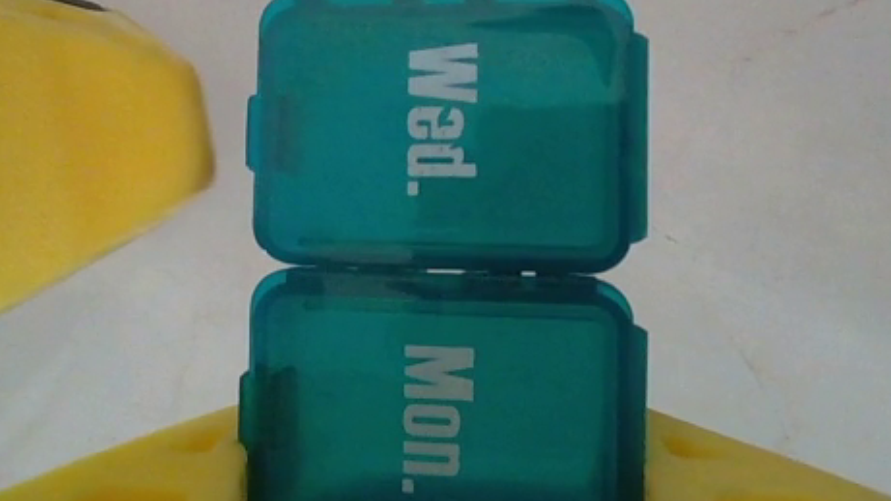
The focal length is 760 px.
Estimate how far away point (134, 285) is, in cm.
29.4
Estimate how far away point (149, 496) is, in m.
0.071
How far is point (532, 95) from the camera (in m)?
0.075
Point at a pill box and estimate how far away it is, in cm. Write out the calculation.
Location: (433, 126)
Endpoints: (248, 130), (644, 130)
Apparent size = 644 - 248 = 396 px
Real size ≈ 4.0 cm
Distance = focal length · real size / apparent size = 760 · 4.0 / 396 = 7.7 cm
